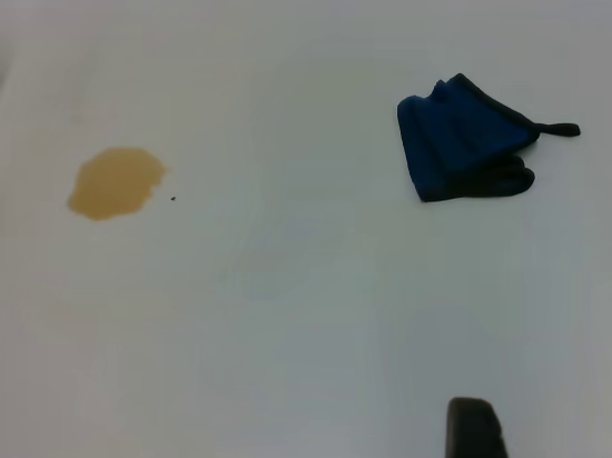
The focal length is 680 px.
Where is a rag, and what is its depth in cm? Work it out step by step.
Pixel: (462, 138)
Opposite edges: (402, 140), (579, 128)
Apparent size = sqrt((579 - 402)**2 + (140 - 128)**2) = 177 px
Physical size ~ 16.1 cm
Distance = focal length * physical size / apparent size = 680 * 16.1 / 177 = 61.9 cm
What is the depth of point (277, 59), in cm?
69.1
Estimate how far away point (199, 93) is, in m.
0.668
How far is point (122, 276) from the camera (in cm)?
55.6
